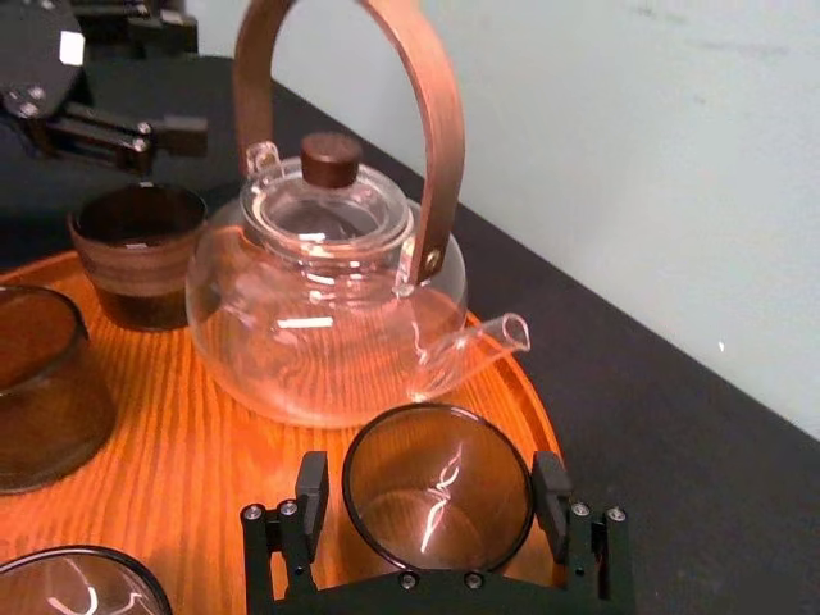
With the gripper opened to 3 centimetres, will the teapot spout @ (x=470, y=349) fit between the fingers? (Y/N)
Y
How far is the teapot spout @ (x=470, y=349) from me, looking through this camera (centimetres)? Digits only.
21.6
